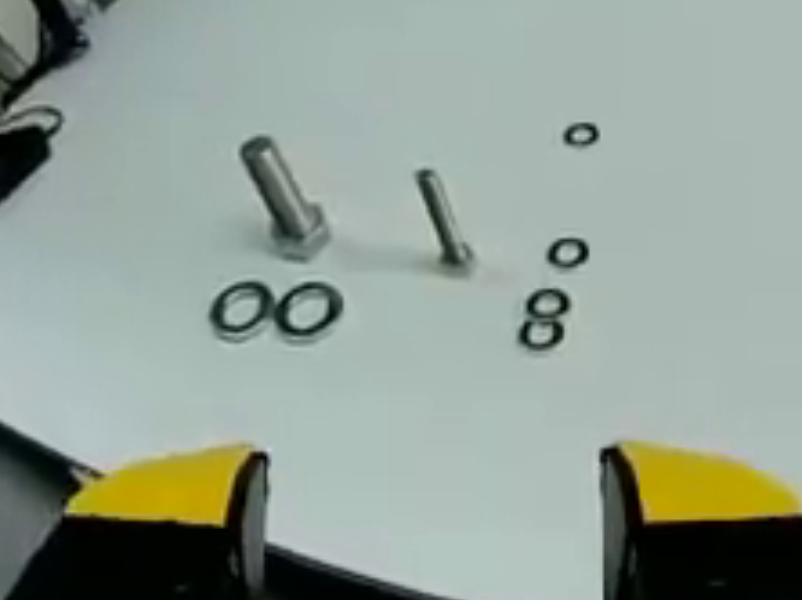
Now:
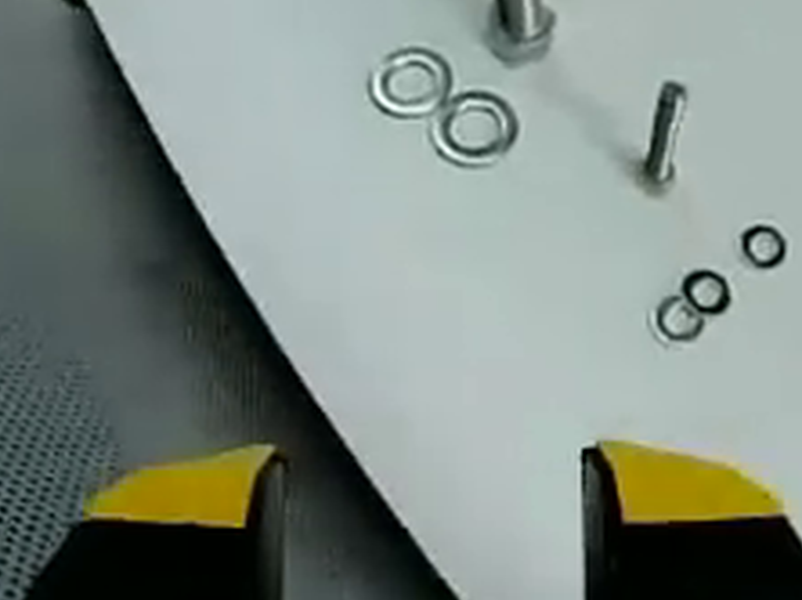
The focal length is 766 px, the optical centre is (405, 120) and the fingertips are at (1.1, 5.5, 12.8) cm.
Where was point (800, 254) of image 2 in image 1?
[597, 246]
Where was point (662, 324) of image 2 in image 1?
[529, 343]
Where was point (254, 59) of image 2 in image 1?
[109, 359]
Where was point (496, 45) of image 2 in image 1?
[289, 251]
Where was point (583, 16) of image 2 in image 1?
[342, 199]
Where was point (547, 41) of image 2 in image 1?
[324, 227]
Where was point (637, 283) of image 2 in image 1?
[490, 332]
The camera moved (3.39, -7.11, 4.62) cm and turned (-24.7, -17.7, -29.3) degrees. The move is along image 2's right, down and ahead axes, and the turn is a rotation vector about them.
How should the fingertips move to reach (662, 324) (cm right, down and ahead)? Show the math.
Same point in image 1: (529, 343)
Lens distortion: noticeable, but triangulation still works here
Without the rotation = (529, 343) rotated by (24.7, 17.7, 29.3) degrees = (723, 118)
Shift in y = 118 − 324 = -206 px
Pixels from centre = 118 − 120 = -2 px
Depth = (focal length × move down − pixels from centre × move ahead) ÷ shift = (766 × (-7.11) − (-2) × 4.62) ÷ (-206) = (-5446.26 − (-9.24)) ÷ (-206) = -5437.02 ÷ (-206) = 26.4 cm
Right of the camera ≈ 9.5 cm
Down from the camera ≈ 7.5 cm
Offset = (right, down, depth) − fingertips = (9.5, 7.5, 26.4) − (1.1, 5.5, 12.8) = (8.4, 2.0, 13.6) cm
If I closed now, would that point be between the fingertips? no
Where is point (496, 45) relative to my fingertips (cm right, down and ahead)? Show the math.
Same point in image 1: (289, 251)
Lens distortion: small
Without the rotation = (289, 251) rotated by (24.7, 17.7, 29.3) degrees = (557, -88)
Shift in y = -88 − 45 = -133 px
Pixels from centre = -88 − 120 = -208 px
Depth = (focal length × move down − pixels from centre × move ahead) ÷ shift = (766 × (-7.11) − (-208) × 4.62) ÷ (-133) = (-5446.26 − (-960.96)) ÷ (-133) = -4485.3 ÷ (-133) = 33.7 cm
Right of the camera = (x − centre x) × depth ÷ focal length = (496 − 405) × 33.7 ÷ 766 = 4.0 cm
Down from the camera = (y − centre y) × depth ÷ focal length = (45 − 120) × 33.7 ÷ 766 = -3.3 cm
Offset = (right, down, depth) − fingertips = (4.0, -3.3, 33.7) − (1.1, 5.5, 12.8) = (2.9, -8.8, 20.9) cm
If I closed now, would that point be between the fingertips? no
